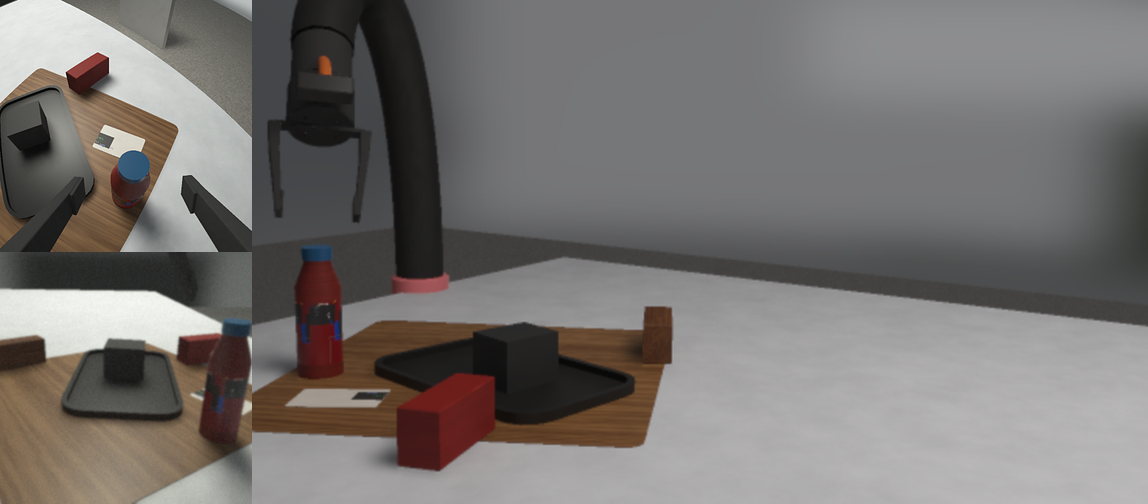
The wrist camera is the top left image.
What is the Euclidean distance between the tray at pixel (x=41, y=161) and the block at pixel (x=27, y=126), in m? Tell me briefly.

Straight line: 0.07 m.

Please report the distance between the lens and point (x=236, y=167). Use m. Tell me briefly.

Roughly 0.32 m from the viewpoint.

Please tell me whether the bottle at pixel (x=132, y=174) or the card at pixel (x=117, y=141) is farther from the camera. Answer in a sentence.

My answer is the card.

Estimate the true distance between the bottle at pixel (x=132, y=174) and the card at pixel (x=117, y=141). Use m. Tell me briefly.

Best guess: 0.18 m.

